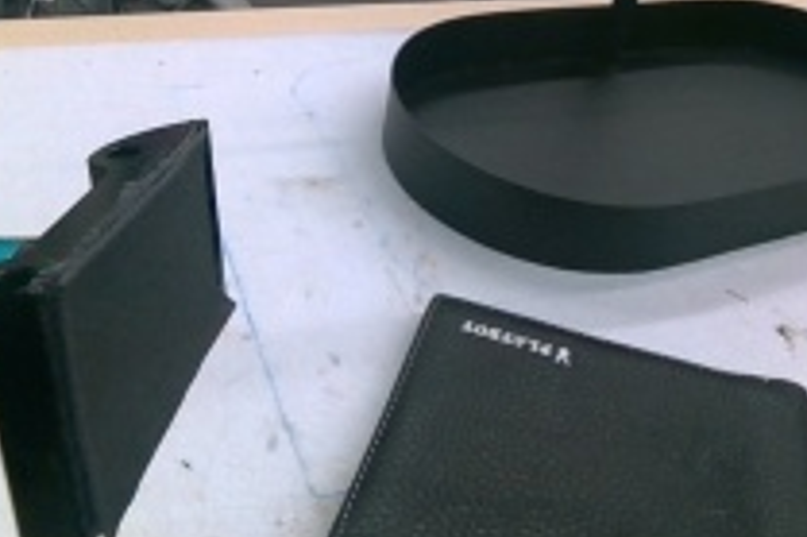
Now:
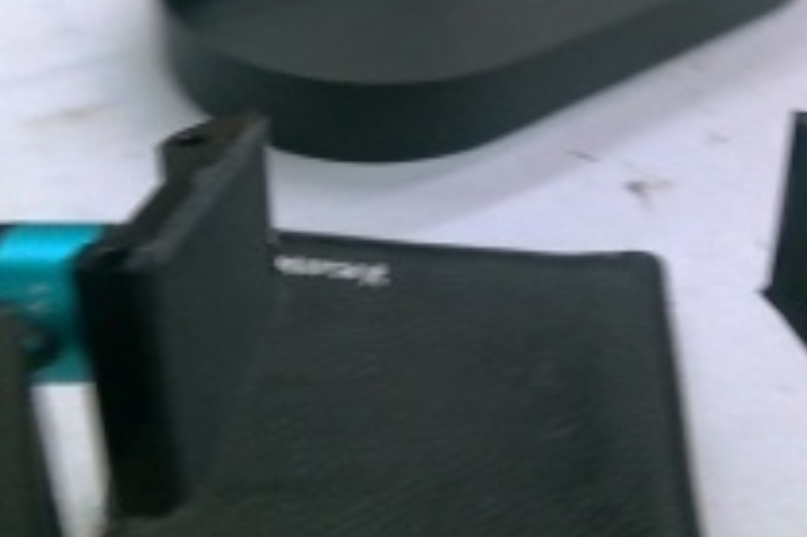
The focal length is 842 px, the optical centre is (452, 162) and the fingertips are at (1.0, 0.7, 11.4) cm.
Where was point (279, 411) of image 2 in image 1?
[482, 446]
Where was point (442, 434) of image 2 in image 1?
[616, 492]
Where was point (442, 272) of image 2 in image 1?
[617, 364]
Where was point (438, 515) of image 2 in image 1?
out of view
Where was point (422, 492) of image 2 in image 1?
[599, 534]
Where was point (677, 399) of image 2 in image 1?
out of view
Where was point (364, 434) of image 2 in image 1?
[552, 478]
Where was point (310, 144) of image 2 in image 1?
[502, 241]
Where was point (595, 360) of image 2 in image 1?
[749, 460]
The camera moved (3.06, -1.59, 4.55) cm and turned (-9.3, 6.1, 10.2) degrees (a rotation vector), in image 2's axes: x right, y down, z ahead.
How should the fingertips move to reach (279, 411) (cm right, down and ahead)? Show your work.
Same point in image 1: (482, 446)
Lens distortion: small
Without the rotation = (482, 446) rotated by (9.3, -6.1, -10.2) degrees = (429, 299)
Disparity in x = 429 − 279 = 150 px
Pixels from centre = 429 − 452 = -23 px
Depth = (focal length × move right − pixels from centre × move ahead) ÷ disparity = (842 × 3.06 − (-23) × 4.55) ÷ 150 = (2576.52 − (-104.65)) ÷ 150 = 2681.17 ÷ 150 = 17.9 cm
Right of the camera = (x − centre x) × depth ÷ focal length = (279 − 452) × 17.9 ÷ 842 = -3.7 cm
Down from the camera = (y − centre y) × depth ÷ focal length = (411 − 162) × 17.9 ÷ 842 = 5.3 cm
Offset = (right, down, depth) − fingertips = (-3.7, 5.3, 17.9) − (1.0, 0.7, 11.4) = (-4.7, 4.6, 6.5) cm
If I closed now, would that point be between the fingertips? no
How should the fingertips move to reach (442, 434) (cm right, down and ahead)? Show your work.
Same point in image 1: (616, 492)
Lens distortion: small
Without the rotation = (616, 492) rotated by (9.3, -6.1, -10.2) degrees = (560, 315)
Disparity in y = 315 − 434 = -119 px
Pixels from centre = 315 − 162 = 153 px
Depth = (focal length × move down − pixels from centre × move ahead) ÷ disparity = (842 × (-1.59) − 153 × 4.55) ÷ (-119) = (-1338.78 − 696.15) ÷ (-119) = -2034.93 ÷ (-119) = 17.1 cm
Right of the camera = (x − centre x) × depth ÷ focal length = (442 − 452) × 17.1 ÷ 842 = -0.2 cm
Down from the camera = (y − centre y) × depth ÷ focal length = (434 − 162) × 17.1 ÷ 842 = 5.5 cm
Offset = (right, down, depth) − fingertips = (-0.2, 5.5, 17.1) − (1.0, 0.7, 11.4) = (-1.2, 4.8, 5.7) cm
If I closed now, would that point be between the fingertips? no
